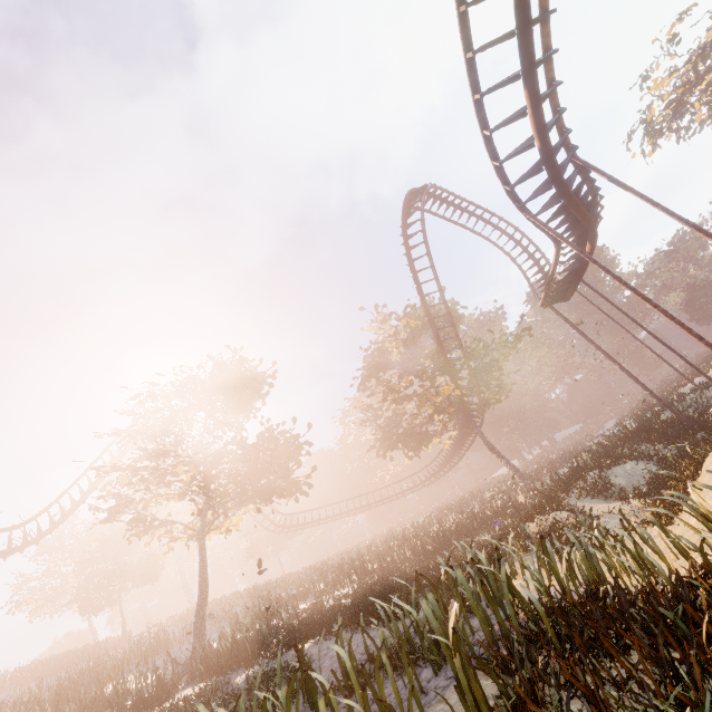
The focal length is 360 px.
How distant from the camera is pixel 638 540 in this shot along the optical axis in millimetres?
9732

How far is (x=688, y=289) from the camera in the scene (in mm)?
52078

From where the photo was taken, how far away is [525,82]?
9.28 m

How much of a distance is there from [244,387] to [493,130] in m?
19.4

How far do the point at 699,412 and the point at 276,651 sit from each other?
80.6 ft

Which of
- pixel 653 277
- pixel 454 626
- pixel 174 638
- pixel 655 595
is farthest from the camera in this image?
pixel 653 277

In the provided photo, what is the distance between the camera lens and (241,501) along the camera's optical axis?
19.0m

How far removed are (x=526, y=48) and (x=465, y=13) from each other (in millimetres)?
1769

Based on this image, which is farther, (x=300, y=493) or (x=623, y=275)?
(x=623, y=275)

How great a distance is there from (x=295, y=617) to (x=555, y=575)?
52.0ft

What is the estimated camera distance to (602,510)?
13.3m

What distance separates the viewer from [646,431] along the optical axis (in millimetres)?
18270

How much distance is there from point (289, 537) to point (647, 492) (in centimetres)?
4577

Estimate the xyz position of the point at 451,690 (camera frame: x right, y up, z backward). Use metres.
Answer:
(1.17, -4.11, -4.38)

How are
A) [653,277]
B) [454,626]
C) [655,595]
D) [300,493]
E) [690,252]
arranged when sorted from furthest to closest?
[690,252], [653,277], [300,493], [655,595], [454,626]

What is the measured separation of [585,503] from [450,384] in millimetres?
14500

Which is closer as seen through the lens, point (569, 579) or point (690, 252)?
point (569, 579)

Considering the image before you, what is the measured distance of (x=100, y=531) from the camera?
51.5 meters

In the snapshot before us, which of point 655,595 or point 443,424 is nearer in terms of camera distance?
point 655,595

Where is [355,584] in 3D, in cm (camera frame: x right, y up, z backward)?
(-5, -1378, -2149)

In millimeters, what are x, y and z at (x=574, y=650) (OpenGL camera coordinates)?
(1993, -2694, -3263)

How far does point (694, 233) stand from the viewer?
68140 mm

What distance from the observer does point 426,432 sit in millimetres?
28807
